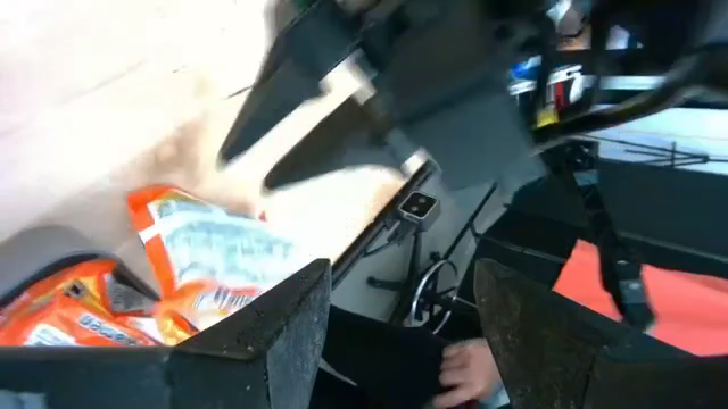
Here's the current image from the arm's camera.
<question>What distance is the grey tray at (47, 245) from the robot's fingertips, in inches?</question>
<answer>About 9.9 in.</answer>
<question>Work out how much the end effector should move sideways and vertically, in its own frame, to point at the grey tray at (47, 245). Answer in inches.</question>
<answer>Left 8.6 in; down 1.9 in.</answer>
